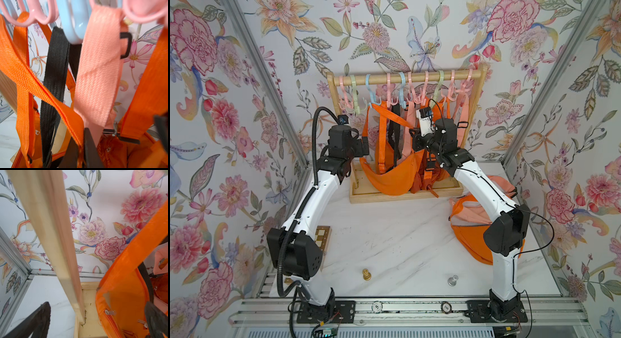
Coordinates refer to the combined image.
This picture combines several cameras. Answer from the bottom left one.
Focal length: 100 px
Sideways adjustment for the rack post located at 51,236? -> Around 3.5 centimetres left.
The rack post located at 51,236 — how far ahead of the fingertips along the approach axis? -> It's 0.7 centimetres.
